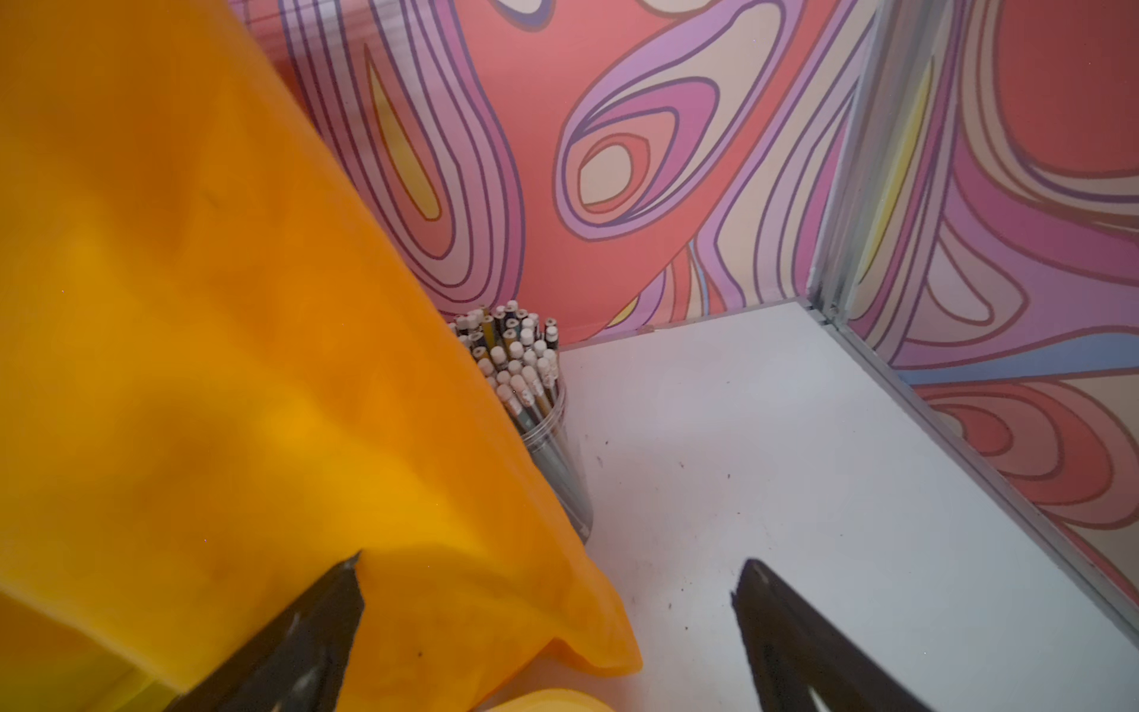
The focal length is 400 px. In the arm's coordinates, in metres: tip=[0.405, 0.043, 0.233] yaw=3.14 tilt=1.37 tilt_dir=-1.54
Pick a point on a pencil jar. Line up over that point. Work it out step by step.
Pencil jar: pixel (555, 451)
Where the gripper would land: below the image
Error right in the image ≈ -0.016 m
Error up in the image ≈ 0.123 m
Image right, in the arm's axes = (cos(yaw), sin(yaw)) = (cos(3.14), sin(3.14)) = (-1.000, 0.002)
Image up, in the arm's axes = (-sin(yaw), cos(yaw)) = (-0.002, -1.000)
Move = error right · image right + error up · image up = -0.016 · (-1.000, 0.002) + 0.123 · (-0.002, -1.000) = (0.016, -0.123) m
Goal = tip + move = (0.405, 0.043) + (0.016, -0.123) = (0.421, -0.080) m
Length of the move = √(0.016² + (-0.123)²) = 0.124 m
Lined up already (within 0.02 m)? 0.124 ≥ 0.02, so no
